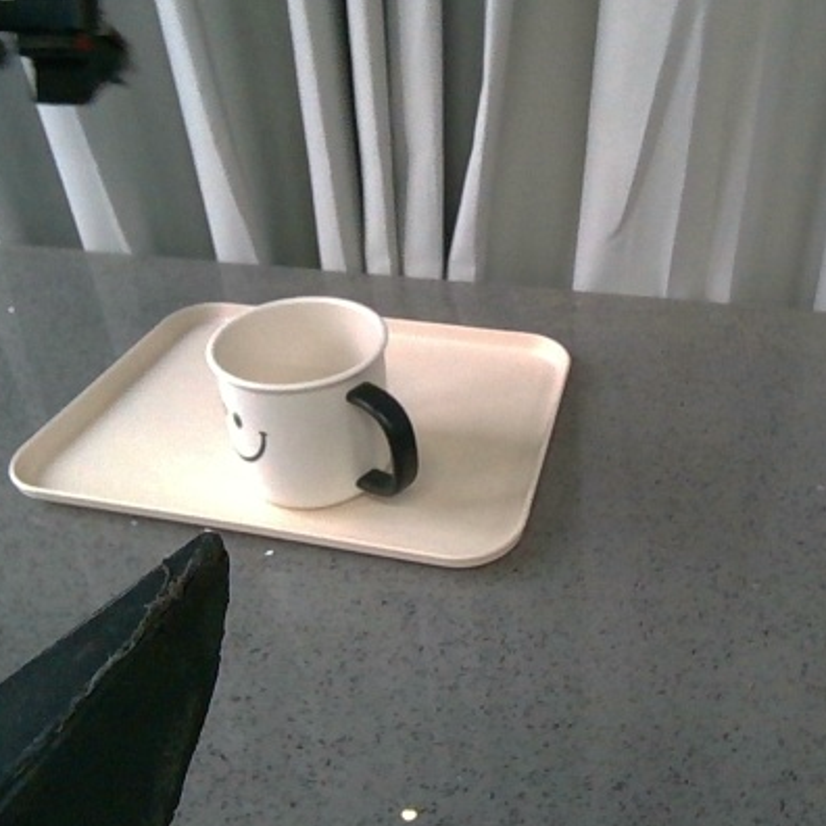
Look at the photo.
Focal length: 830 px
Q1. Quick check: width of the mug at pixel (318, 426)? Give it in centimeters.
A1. 8.4 cm, roughly.

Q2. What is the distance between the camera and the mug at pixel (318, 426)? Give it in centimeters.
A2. 41.7 cm.

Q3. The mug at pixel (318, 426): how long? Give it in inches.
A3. 4.7 in.

